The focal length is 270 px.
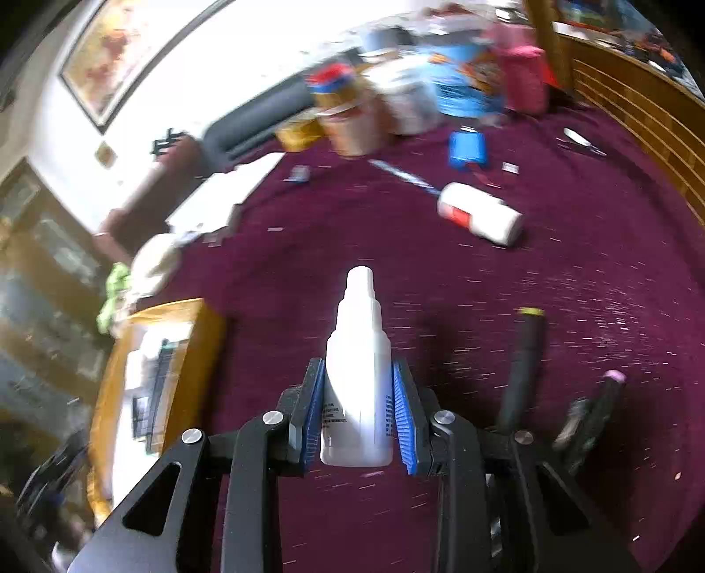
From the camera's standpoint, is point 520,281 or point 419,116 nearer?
point 520,281

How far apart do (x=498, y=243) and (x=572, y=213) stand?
0.278 ft

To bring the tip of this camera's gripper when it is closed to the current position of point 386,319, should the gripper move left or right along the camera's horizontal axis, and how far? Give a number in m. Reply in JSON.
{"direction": "right", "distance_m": 0.022}

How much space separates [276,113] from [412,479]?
61.13 inches

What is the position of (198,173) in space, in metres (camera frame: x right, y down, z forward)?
(-1.008, -0.814, 1.412)

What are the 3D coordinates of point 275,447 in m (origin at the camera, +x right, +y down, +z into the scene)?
(-0.023, 0.043, 0.067)

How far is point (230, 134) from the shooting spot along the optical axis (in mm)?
1233

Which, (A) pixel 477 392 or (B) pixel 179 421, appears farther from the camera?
(B) pixel 179 421

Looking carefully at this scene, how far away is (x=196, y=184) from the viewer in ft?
4.600

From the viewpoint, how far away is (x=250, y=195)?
0.433 metres

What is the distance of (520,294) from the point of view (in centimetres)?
16.1

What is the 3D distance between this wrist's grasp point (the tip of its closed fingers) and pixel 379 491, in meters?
0.081

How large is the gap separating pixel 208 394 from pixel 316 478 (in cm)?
14.2

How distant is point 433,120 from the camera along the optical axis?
0.302 meters

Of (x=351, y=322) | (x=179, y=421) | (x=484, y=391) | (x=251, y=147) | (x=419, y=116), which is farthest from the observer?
(x=251, y=147)

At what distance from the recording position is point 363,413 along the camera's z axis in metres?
0.093

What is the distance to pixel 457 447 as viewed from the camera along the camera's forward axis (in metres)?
0.062

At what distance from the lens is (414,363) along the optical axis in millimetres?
170

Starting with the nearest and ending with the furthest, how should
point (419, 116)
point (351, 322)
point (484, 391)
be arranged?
point (351, 322) < point (484, 391) < point (419, 116)

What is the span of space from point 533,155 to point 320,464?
35.1 cm

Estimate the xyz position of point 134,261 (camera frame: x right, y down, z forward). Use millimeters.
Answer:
(-1114, -188, 1028)

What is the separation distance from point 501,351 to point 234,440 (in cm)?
15.2

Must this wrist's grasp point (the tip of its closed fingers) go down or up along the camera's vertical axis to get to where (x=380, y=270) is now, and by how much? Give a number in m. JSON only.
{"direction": "up", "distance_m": 0.060}

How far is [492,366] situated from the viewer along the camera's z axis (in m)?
0.147

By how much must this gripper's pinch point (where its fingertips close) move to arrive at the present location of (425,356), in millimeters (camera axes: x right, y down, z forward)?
(45, 1, 40)

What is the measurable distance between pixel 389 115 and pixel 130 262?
4.592ft
